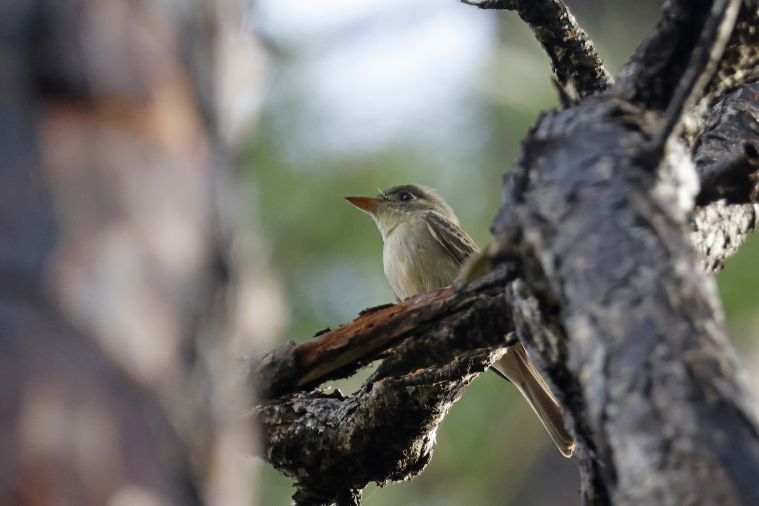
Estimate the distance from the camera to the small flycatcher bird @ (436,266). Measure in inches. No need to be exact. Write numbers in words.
nineteen inches
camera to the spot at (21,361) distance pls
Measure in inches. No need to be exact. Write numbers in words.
nine inches
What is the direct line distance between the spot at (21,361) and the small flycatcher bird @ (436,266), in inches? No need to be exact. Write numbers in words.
eleven inches
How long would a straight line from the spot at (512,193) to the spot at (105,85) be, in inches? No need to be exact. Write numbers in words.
four inches
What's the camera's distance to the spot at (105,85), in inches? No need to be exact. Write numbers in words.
nine inches
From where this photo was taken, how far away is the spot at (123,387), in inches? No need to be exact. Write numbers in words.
nine inches
